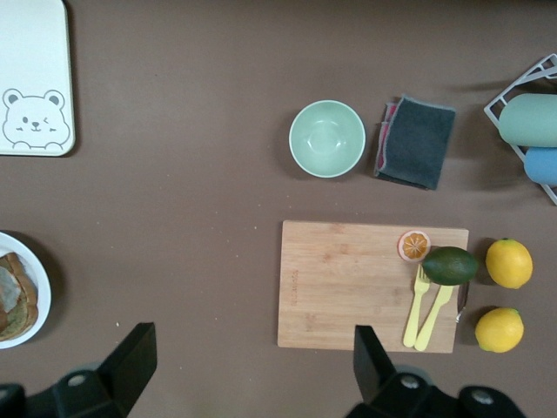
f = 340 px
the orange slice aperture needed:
2.2 inches
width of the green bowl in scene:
4.7 inches
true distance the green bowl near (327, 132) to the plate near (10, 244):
22.7 inches
